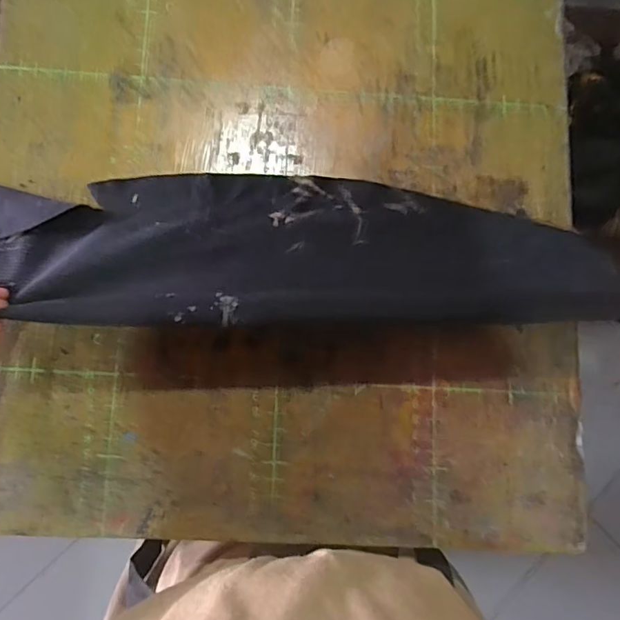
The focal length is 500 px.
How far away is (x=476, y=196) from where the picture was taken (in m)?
0.358

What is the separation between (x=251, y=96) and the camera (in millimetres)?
360

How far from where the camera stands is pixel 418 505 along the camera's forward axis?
1.006 ft

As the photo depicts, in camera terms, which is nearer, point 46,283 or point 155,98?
point 46,283

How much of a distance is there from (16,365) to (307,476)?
196 millimetres

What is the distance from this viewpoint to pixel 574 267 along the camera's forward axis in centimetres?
32.7

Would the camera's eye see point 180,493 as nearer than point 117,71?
Yes

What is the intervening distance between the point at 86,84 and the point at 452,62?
0.257 m

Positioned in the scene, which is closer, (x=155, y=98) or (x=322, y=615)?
(x=322, y=615)

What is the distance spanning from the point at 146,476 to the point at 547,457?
25.5cm

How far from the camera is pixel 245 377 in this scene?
314 millimetres

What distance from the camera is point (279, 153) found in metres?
0.351

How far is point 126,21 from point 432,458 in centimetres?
36.3

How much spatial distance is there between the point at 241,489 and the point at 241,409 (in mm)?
49

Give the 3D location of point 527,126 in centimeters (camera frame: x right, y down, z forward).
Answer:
(15.4, -12.8, 37.7)

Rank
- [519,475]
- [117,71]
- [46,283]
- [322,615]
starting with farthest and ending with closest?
1. [117,71]
2. [519,475]
3. [46,283]
4. [322,615]

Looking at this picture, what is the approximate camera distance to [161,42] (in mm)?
361

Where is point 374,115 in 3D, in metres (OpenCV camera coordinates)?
(0.044, -0.134, 0.365)

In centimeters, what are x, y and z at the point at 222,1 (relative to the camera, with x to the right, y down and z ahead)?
(-6.3, -21.7, 37.3)

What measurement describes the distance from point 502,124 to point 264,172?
172 millimetres

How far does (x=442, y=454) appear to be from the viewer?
316 millimetres

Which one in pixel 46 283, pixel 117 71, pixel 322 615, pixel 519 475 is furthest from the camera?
pixel 117 71

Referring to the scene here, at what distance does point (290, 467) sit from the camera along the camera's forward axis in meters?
0.305
